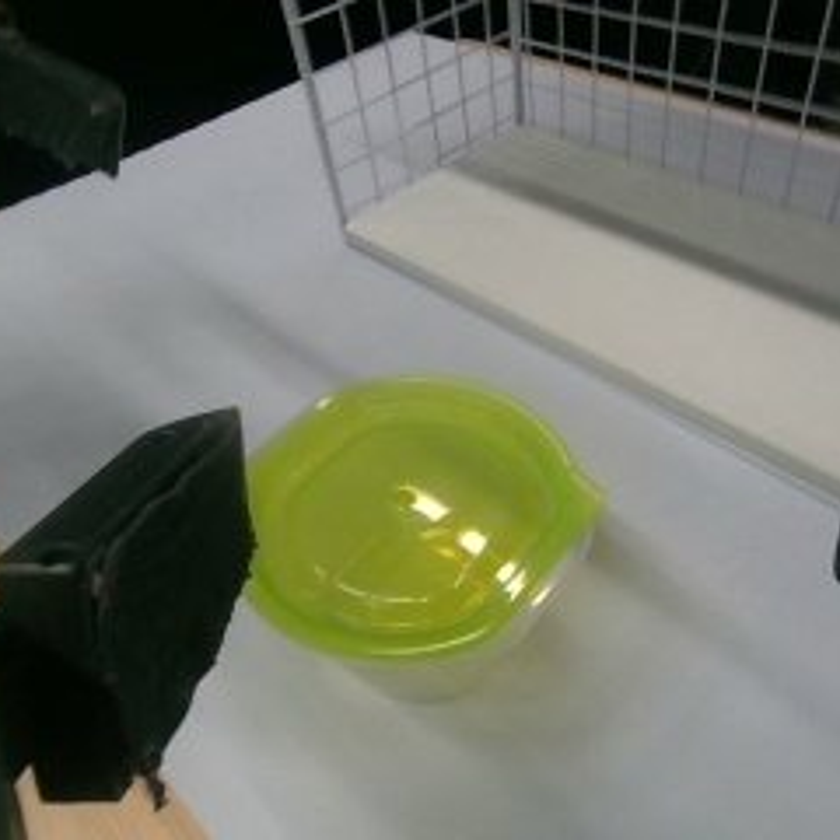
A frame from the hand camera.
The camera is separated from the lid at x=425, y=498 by 24 cm.
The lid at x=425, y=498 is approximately 10 cm in width.
